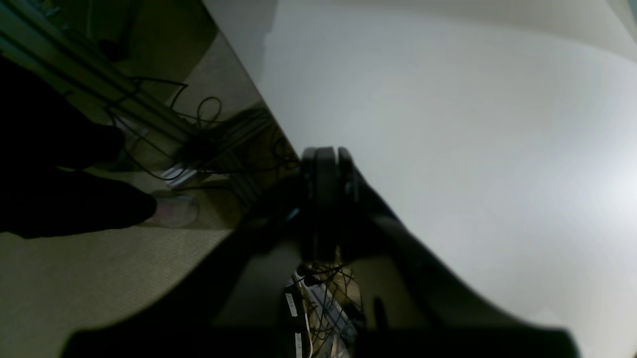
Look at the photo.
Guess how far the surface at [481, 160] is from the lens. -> 25.9 centimeters
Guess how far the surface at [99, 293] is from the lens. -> 86.6 centimeters
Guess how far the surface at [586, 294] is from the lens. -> 25.9 centimeters
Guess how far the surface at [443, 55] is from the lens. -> 26.6 centimeters
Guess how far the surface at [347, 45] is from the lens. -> 25.6 centimeters
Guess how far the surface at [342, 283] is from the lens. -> 94.7 centimeters
